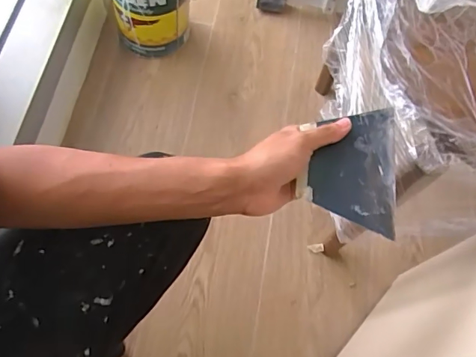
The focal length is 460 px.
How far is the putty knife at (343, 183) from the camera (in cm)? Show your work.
Edge pixels: (385, 109), (385, 238)
True span across the line of sight ≈ 13.2 cm
Apparent span = 238 - 109 = 129 px
Depth = focal length · true span / apparent span = 460 · 13.2 / 129 = 47.1 cm
